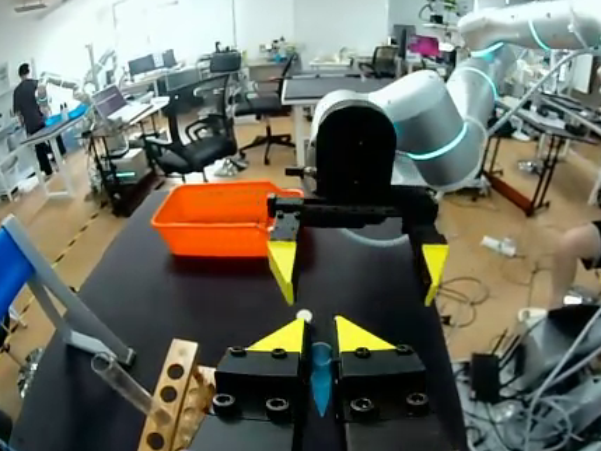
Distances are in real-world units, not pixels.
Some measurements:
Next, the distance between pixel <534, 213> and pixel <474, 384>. Somewhere around 172 cm.
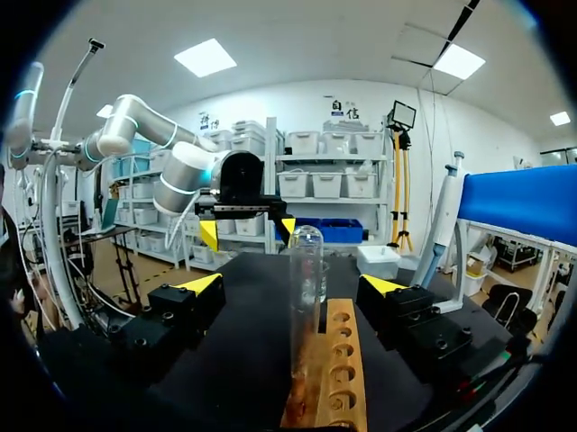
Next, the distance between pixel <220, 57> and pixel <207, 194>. Somewhere around 224 cm.
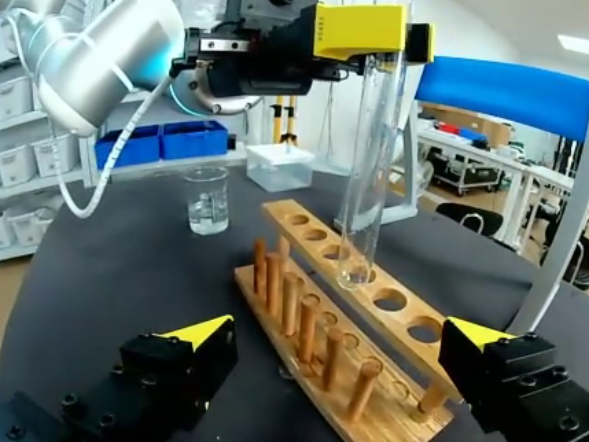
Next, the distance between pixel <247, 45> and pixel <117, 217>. Somewhere around 41 cm.
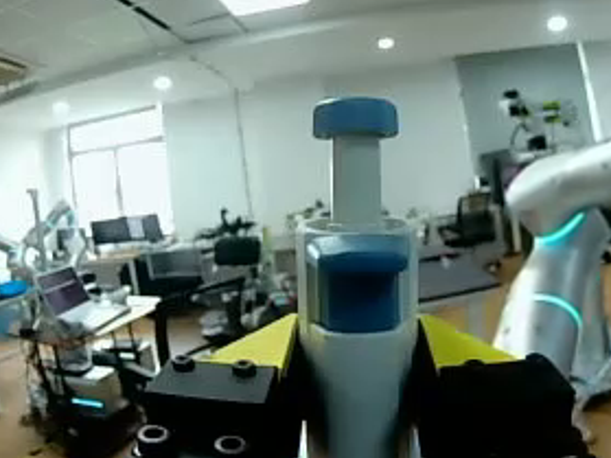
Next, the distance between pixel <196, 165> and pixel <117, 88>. Somewhere around 134 cm.
